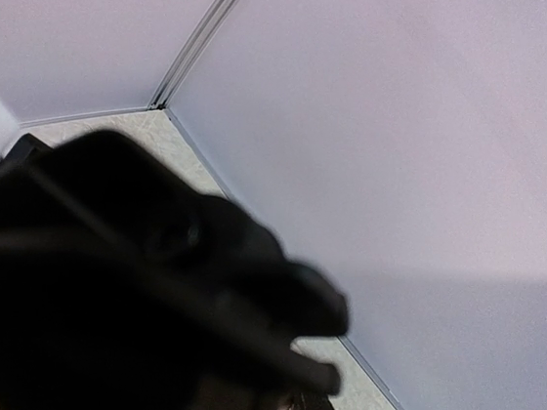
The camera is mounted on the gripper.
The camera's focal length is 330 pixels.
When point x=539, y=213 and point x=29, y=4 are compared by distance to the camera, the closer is point x=29, y=4.
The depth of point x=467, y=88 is 45.4 centimeters.
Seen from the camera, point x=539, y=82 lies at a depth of 38.7 centimeters.
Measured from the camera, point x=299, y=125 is 61.9 centimeters away.
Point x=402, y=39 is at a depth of 48.2 centimeters.
